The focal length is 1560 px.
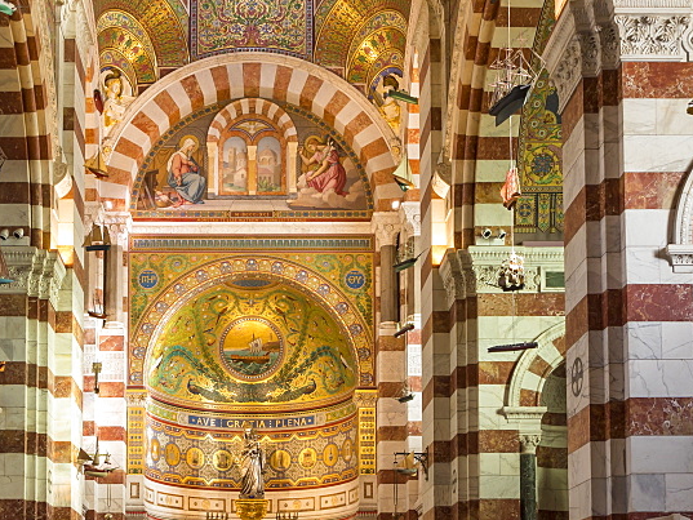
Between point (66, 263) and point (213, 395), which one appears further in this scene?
point (213, 395)

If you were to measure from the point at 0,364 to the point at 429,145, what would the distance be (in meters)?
6.24

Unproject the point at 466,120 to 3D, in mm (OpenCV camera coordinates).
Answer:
(1437, -1674, 18828)

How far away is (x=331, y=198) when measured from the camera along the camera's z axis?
105 ft

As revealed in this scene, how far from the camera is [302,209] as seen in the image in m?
31.9

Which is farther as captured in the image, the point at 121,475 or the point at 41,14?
the point at 121,475

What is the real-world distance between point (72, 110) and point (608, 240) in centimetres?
993

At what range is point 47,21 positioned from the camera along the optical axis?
63.0ft

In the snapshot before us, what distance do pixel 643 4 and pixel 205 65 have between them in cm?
1857

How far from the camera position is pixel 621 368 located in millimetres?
12047

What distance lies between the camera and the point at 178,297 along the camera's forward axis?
103ft

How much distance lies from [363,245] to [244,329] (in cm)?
378

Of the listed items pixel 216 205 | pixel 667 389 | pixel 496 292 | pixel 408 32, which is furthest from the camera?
pixel 216 205

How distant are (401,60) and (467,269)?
12.0 meters

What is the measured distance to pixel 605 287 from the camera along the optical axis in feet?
40.1

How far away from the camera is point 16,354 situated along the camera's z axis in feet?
61.1

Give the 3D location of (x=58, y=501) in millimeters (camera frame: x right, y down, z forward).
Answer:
(-3578, 3005, 19255)

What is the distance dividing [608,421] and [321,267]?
1989 cm

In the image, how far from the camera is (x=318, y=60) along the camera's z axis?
1195 inches

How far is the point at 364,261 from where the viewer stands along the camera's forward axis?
31.7 meters

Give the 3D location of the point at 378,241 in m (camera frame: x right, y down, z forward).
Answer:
(0.63, -0.36, 30.93)

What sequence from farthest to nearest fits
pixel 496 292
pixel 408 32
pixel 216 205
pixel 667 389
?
pixel 216 205 → pixel 408 32 → pixel 496 292 → pixel 667 389

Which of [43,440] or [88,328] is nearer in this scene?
[43,440]
